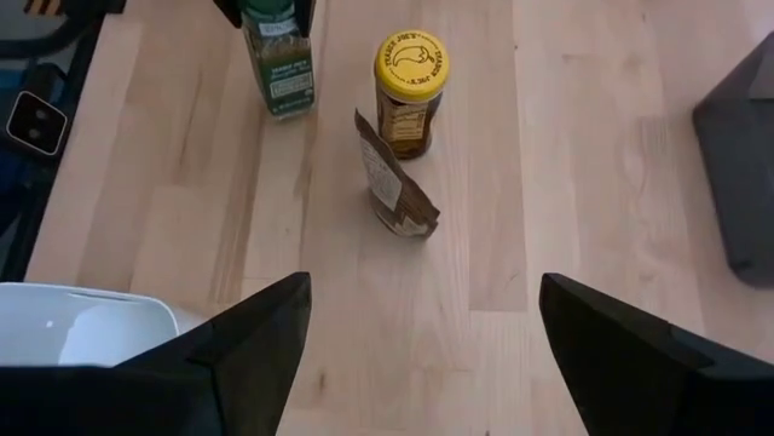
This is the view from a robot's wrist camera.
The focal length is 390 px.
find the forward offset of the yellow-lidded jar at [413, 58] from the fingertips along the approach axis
181 mm.
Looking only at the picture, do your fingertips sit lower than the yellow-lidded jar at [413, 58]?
Yep.
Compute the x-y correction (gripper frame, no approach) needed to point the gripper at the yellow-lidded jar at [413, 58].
Right 5 mm; up 65 mm.
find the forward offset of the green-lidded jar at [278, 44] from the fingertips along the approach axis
201 mm.
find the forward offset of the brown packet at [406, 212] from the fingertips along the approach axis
162 mm.
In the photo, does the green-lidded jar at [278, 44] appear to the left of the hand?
Yep.
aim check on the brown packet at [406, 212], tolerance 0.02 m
Nope.
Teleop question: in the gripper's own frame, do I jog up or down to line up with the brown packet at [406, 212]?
Down.
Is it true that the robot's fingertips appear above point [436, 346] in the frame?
Yep.
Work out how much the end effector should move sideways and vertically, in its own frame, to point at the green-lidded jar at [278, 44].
Left 88 mm; up 75 mm.
